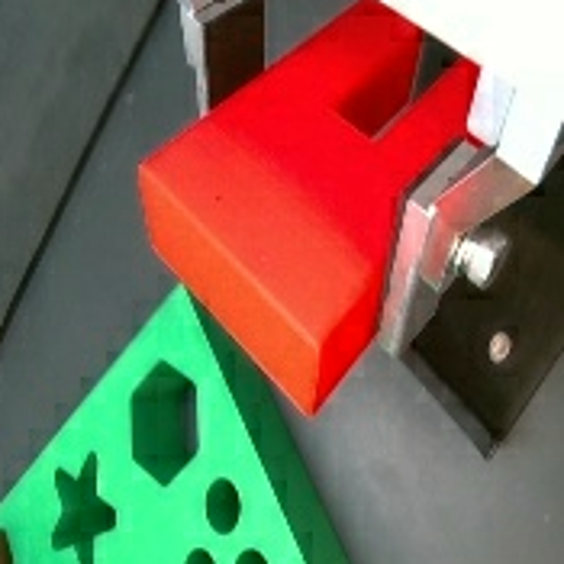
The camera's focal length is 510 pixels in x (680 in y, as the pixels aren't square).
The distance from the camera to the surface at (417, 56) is 18.7 cm.
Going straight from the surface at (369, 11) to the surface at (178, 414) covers 22.5 cm.
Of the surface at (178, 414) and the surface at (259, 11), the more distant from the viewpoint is the surface at (178, 414).
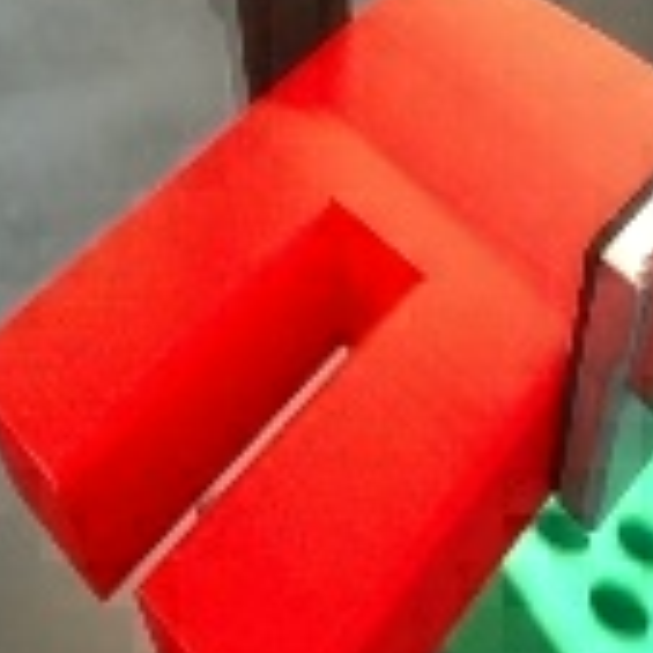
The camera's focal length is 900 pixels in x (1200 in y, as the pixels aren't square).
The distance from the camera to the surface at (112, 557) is 13.5 cm.
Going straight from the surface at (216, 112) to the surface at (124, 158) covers 5.9 cm.
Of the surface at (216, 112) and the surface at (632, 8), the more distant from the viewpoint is the surface at (632, 8).
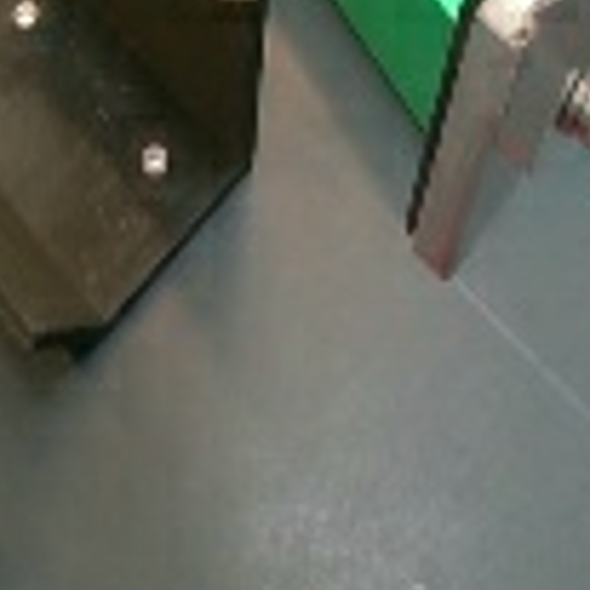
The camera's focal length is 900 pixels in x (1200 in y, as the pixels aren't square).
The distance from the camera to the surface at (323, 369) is 31.5 cm.
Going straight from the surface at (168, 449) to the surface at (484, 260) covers 12.6 cm.
